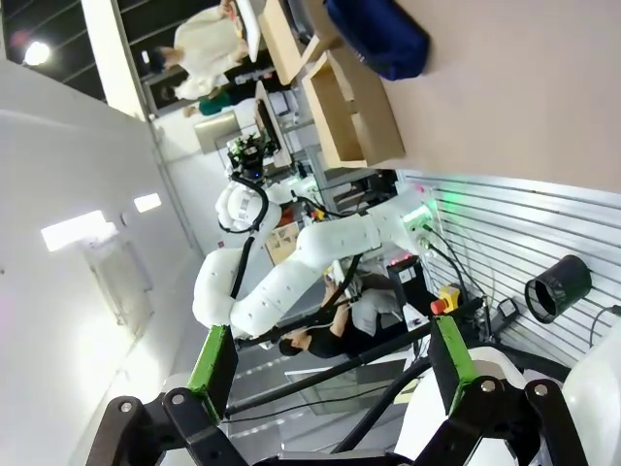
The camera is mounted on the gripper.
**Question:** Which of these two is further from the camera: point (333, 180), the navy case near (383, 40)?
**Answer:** point (333, 180)

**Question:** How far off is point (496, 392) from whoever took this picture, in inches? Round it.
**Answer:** 3

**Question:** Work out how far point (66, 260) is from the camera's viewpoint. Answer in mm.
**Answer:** 2144

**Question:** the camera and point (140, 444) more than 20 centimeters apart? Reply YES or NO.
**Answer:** NO

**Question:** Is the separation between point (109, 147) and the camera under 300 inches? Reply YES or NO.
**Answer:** YES

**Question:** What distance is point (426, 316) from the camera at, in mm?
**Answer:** 1041

